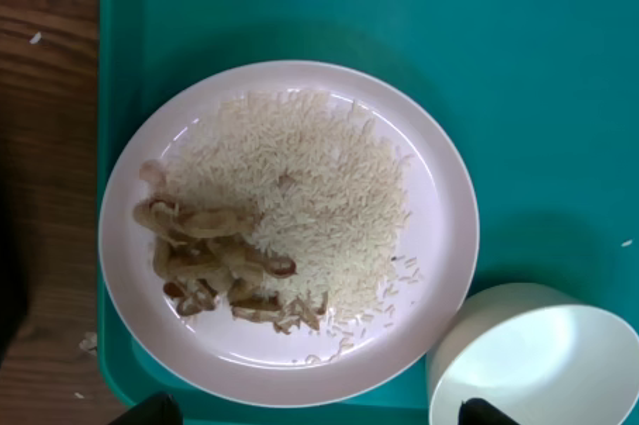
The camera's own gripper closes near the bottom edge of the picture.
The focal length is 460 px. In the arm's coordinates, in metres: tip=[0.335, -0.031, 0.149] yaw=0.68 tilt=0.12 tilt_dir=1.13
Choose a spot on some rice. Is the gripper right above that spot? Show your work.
Rice: pixel (283, 156)
Going straight down, the gripper lands at: (290, 214)
Error right in the image ≈ -0.003 m
Error up in the image ≈ 0.027 m
Image right, in the arm's axes = (cos(yaw), sin(yaw)) = (cos(0.68), sin(0.68)) = (0.778, 0.629)
Image up, in the arm's axes = (-sin(yaw), cos(yaw)) = (-0.629, 0.778)
Move = error right · image right + error up · image up = -0.003 · (0.778, 0.629) + 0.027 · (-0.629, 0.778) = (-0.019, 0.019) m
Target = tip + move = (0.335, -0.031) + (-0.019, 0.019) = (0.316, -0.012) m
Distance to move = √((-0.019)² + 0.019²) = 0.027 m
Lined up (within 0.02 m)? 0.027 ≥ 0.02, so no
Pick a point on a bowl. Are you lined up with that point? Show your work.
Bowl: pixel (539, 353)
Going straight down, the gripper lands at: (290, 214)
Error right in the image ≈ 0.156 m
Error up in the image ≈ -0.100 m
Image right, in the arm's axes = (cos(yaw), sin(yaw)) = (cos(0.68), sin(0.68)) = (0.778, 0.629)
Image up, in the arm's axes = (-sin(yaw), cos(yaw)) = (-0.629, 0.778)
Move = error right · image right + error up · image up = 0.156 · (0.778, 0.629) + (-0.100) · (-0.629, 0.778) = (0.184, 0.020) m
Target = tip + move = (0.335, -0.031) + (0.184, 0.020) = (0.519, -0.011) m
Distance to move = √(0.184² + 0.020²) = 0.185 m
Lined up (within 0.02 m)? 0.185 ≥ 0.02, so no
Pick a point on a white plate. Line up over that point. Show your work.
White plate: pixel (265, 368)
Going straight down, the gripper lands at: (290, 214)
Error right in the image ≈ -0.016 m
Error up in the image ≈ -0.096 m
Image right, in the arm's axes = (cos(yaw), sin(yaw)) = (cos(0.68), sin(0.68)) = (0.778, 0.629)
Image up, in the arm's axes = (-sin(yaw), cos(yaw)) = (-0.629, 0.778)
Move = error right · image right + error up · image up = -0.016 · (0.778, 0.629) + (-0.096) · (-0.629, 0.778) = (0.048, -0.085) m
Target = tip + move = (0.335, -0.031) + (0.048, -0.085) = (0.383, -0.116) m
Distance to move = √(0.048² + (-0.085)²) = 0.098 m
Lined up before the move (within 0.02 m)? 0.098 ≥ 0.02, so no
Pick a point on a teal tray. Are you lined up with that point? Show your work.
Teal tray: pixel (596, 99)
Going straight down, the gripper lands at: (290, 214)
Error right in the image ≈ 0.154 m
Error up in the image ≈ 0.053 m
Image right, in the arm's axes = (cos(yaw), sin(yaw)) = (cos(0.68), sin(0.68)) = (0.778, 0.629)
Image up, in the arm's axes = (-sin(yaw), cos(yaw)) = (-0.629, 0.778)
Move = error right · image right + error up · image up = 0.154 · (0.778, 0.629) + 0.053 · (-0.629, 0.778) = (0.086, 0.138) m
Target = tip + move = (0.335, -0.031) + (0.086, 0.138) = (0.421, 0.107) m
Distance to move = √(0.086² + 0.138²) = 0.163 m
Lined up (within 0.02 m)? 0.163 ≥ 0.02, so no
